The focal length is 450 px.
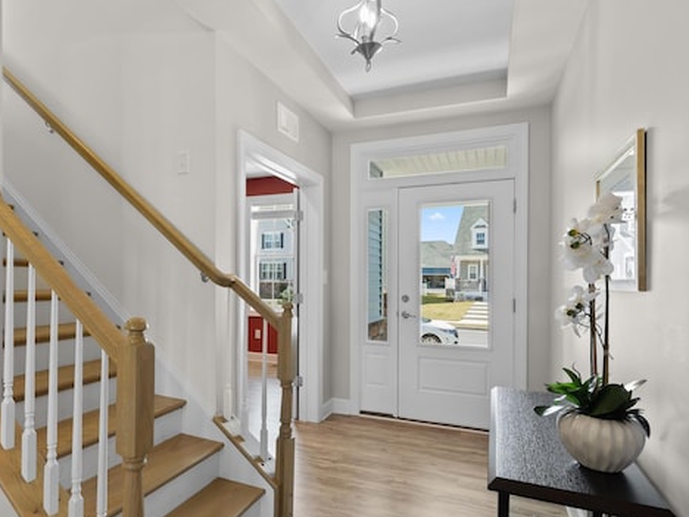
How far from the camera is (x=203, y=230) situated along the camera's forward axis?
244 centimetres

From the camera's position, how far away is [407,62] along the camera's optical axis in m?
3.41

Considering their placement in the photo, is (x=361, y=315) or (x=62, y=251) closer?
(x=62, y=251)

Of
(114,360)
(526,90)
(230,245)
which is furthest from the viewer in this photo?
(526,90)

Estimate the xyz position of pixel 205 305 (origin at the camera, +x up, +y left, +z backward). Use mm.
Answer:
(-259, 761, -2390)

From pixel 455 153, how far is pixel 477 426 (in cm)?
226

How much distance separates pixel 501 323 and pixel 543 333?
31 centimetres

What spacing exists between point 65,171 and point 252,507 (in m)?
2.32

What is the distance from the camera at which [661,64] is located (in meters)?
1.39

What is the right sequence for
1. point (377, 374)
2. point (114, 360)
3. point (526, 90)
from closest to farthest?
point (114, 360) < point (526, 90) < point (377, 374)

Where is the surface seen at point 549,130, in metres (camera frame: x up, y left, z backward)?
(0.95, -1.53, -3.69)

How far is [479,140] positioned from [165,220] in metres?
2.65

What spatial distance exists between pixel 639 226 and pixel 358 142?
2997 millimetres

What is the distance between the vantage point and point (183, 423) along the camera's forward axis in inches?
92.9

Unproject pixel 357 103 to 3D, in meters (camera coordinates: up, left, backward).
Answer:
(1.29, -0.09, -3.96)

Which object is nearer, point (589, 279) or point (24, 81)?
point (589, 279)

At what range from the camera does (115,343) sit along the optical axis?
121 cm

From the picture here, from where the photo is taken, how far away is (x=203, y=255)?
223cm

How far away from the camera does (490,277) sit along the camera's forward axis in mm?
3788

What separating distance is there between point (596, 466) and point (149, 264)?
89.5 inches

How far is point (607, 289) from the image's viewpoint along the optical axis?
4.72 ft

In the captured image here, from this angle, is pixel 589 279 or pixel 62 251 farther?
pixel 62 251

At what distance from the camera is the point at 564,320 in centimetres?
155
